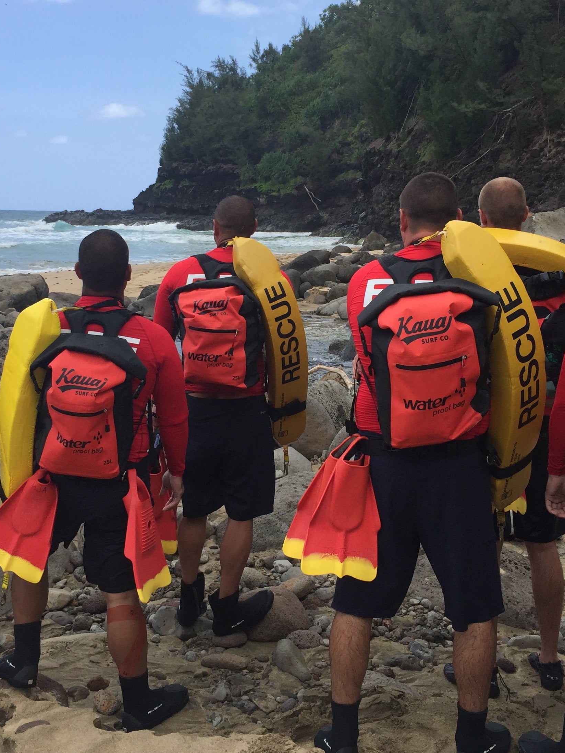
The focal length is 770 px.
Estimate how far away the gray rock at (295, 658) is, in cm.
357.0
